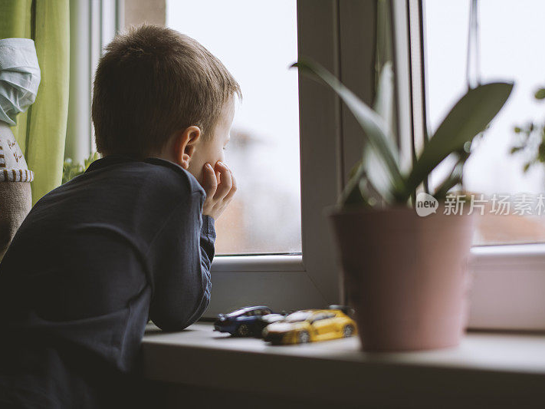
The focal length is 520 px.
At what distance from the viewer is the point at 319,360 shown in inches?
20.8

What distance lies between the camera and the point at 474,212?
0.52 m

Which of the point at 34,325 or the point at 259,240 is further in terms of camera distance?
the point at 259,240

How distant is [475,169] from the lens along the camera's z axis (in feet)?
2.35

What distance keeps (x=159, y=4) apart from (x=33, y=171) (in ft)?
1.60

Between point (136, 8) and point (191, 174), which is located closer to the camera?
point (191, 174)

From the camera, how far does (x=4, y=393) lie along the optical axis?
0.60 m

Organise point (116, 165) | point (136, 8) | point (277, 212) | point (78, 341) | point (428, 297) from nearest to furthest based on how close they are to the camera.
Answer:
1. point (428, 297)
2. point (78, 341)
3. point (116, 165)
4. point (277, 212)
5. point (136, 8)

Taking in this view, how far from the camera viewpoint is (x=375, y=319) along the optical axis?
51 centimetres

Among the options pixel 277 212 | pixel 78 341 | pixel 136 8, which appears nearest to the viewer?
pixel 78 341

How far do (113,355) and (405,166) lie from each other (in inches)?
19.3

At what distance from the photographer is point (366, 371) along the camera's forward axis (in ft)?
1.60

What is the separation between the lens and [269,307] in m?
0.89

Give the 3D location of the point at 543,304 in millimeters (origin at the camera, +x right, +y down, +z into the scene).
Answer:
(325, 120, 615)

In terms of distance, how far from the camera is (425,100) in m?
0.80

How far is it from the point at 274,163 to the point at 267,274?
224mm

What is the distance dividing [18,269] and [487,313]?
0.62 meters

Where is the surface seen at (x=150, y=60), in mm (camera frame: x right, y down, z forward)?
(-207, -244, 878)

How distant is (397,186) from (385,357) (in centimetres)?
17

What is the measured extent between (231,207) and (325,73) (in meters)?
0.59

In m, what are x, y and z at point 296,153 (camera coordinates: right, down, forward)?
(0.04, -0.10, 0.96)

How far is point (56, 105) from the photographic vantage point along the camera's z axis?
1.11 meters
